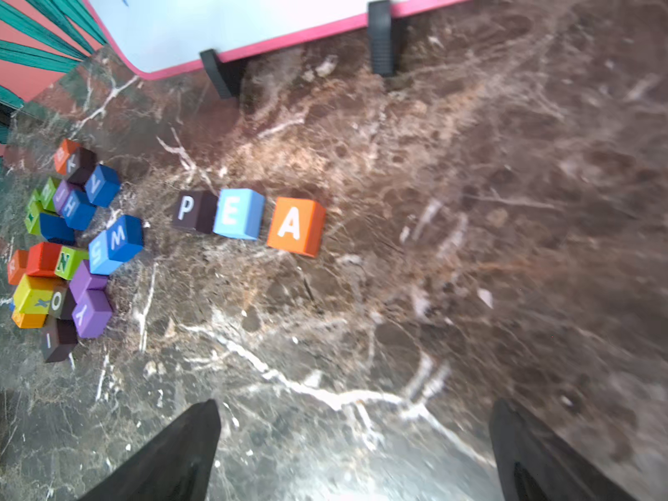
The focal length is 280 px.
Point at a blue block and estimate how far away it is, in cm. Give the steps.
Pixel: (101, 186)
Endpoints: (89, 178), (115, 194)
Size in pixels = sqrt((115 - 89)^2 + (194 - 178)^2) = 31 px
Physical size: about 3.1 cm
Distance from the camera = focal length * physical size / size in pixels = 280 * 3.1 / 31 = 28.0 cm
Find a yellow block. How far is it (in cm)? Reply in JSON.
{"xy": [34, 289], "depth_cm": 28.9}
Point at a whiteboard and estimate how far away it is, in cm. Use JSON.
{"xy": [157, 34], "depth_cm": 22.1}
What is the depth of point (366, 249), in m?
0.163
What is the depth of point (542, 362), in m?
0.119
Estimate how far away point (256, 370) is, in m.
0.183
